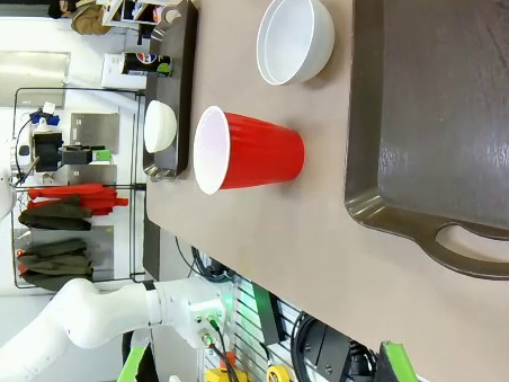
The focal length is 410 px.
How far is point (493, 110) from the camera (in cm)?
25.4
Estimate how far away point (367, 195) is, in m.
0.370
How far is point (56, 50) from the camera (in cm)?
383.2
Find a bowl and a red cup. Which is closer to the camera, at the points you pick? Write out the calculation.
Bowl: pixel (296, 33), depth ~ 45.6 cm
Red cup: pixel (241, 151), depth ~ 41.4 cm
Depths: 41.4 < 45.6
Answer: red cup
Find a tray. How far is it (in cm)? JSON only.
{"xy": [482, 133], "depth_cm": 26.6}
